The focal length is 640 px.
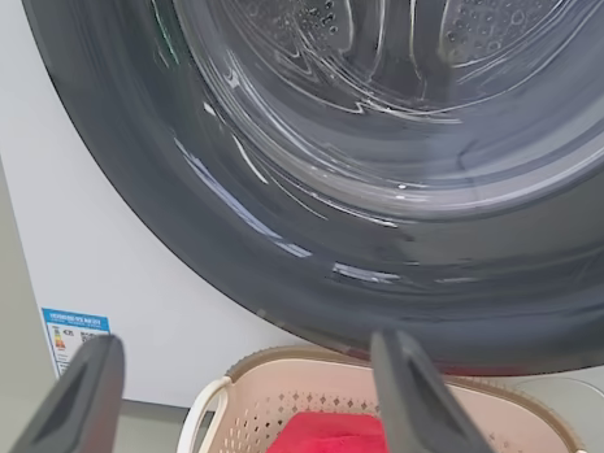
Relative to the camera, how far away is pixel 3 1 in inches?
16.72

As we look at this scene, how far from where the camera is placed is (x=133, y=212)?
1.576 feet

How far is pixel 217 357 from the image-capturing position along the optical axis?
57.4 cm

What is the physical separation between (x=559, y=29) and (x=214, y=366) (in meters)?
0.383

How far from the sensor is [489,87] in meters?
0.453

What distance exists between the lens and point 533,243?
446mm

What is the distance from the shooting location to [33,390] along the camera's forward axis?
612 mm

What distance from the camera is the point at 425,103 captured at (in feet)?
1.522

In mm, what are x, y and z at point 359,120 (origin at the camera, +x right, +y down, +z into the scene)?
(41, -77, 474)

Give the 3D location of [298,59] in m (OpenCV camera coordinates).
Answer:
(-0.003, -0.120, 0.471)

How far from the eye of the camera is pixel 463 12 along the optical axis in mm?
440

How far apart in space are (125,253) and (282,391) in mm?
183

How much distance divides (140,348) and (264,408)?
0.137 m

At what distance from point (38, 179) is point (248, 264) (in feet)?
0.631

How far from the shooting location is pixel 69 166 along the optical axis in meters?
0.501

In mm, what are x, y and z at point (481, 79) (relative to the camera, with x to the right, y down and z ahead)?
(122, -99, 454)

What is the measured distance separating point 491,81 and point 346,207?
128mm
